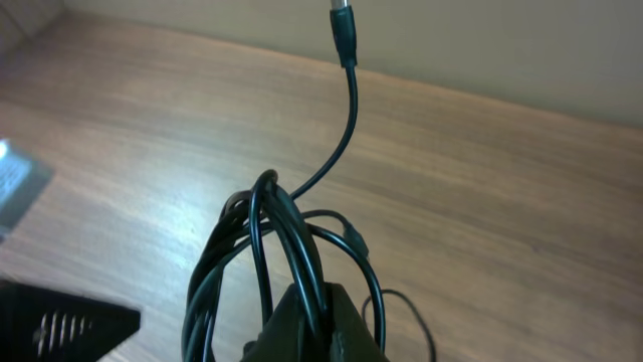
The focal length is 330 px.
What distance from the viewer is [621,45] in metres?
0.397

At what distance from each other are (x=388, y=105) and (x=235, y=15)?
0.326m

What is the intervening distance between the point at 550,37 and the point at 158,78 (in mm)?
618

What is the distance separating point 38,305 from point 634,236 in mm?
551

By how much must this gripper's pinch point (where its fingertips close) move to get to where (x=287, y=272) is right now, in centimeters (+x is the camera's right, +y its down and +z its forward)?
(-3.6, 7.3, 29.0)

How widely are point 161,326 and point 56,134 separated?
0.390 metres

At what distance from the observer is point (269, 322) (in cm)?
6.9

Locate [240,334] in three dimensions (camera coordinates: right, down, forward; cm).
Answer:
(-8.4, 16.7, 35.2)

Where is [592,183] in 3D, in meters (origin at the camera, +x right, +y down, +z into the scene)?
(0.356, 0.005, 0.419)

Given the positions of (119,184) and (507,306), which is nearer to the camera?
(507,306)

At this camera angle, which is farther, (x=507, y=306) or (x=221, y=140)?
(x=221, y=140)

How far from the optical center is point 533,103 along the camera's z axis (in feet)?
1.644

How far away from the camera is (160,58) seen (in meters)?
0.622

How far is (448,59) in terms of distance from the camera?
50.0 cm

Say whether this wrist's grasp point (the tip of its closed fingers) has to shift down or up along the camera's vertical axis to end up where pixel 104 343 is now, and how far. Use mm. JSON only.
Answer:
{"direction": "down", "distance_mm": 59}

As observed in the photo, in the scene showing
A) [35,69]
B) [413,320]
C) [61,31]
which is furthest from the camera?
[61,31]

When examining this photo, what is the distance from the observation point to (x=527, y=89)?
0.489m

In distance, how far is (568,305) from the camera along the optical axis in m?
0.345

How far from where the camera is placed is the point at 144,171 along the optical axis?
0.480 metres

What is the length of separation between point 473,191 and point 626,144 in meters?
0.233

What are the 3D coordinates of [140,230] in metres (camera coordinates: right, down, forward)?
(-0.235, 0.067, 0.427)

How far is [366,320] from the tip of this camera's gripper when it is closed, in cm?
28.6

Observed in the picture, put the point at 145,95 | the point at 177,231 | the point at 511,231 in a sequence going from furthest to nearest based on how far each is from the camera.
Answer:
the point at 145,95 > the point at 177,231 > the point at 511,231

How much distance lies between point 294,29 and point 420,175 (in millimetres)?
335

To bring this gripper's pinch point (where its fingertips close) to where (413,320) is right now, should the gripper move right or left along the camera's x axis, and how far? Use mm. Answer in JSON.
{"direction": "right", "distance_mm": 102}

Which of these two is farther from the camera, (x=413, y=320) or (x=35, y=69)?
(x=35, y=69)

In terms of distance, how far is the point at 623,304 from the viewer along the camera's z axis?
1.123 feet
